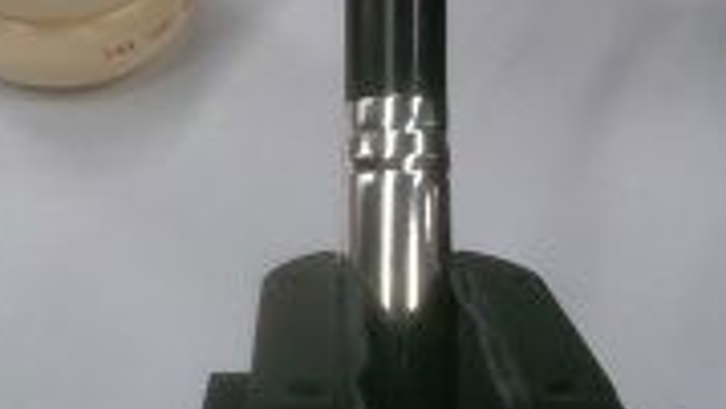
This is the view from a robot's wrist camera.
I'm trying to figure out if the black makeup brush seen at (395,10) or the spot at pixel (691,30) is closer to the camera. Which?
black makeup brush seen at (395,10)
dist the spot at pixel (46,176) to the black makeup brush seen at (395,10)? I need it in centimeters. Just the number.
24.1
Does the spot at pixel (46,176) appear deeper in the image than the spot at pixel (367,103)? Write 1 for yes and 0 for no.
1
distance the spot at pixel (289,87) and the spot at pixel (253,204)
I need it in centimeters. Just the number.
5.9
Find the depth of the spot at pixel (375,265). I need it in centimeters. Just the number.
8.5
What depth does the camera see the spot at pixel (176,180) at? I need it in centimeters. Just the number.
30.5
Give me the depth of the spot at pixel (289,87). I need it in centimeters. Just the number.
34.1
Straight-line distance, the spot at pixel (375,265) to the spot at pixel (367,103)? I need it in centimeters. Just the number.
1.6
